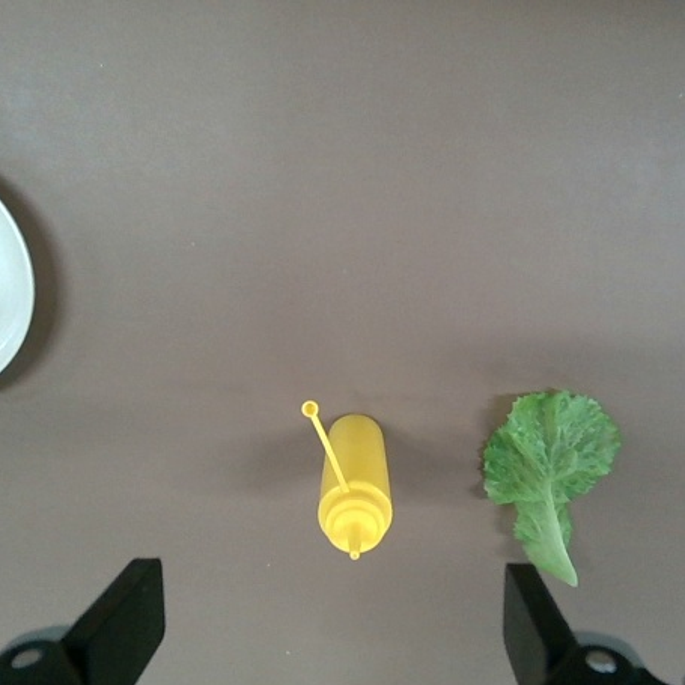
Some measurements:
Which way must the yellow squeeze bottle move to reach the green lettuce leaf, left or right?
Right
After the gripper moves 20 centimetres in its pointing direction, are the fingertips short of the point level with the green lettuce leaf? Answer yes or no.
Yes
